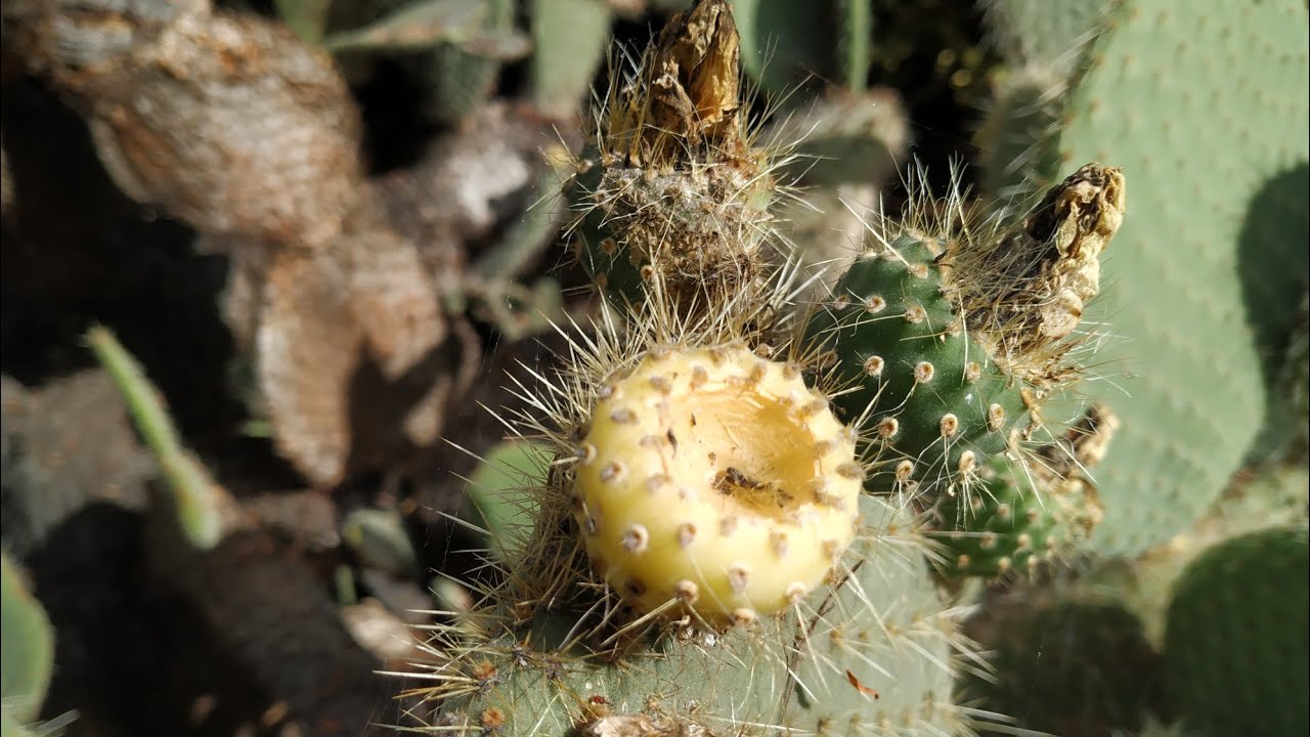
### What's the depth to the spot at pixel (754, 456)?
13.7 centimeters

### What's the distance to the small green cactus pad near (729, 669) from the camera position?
15.8 centimeters

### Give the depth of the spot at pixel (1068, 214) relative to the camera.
14.9 centimeters

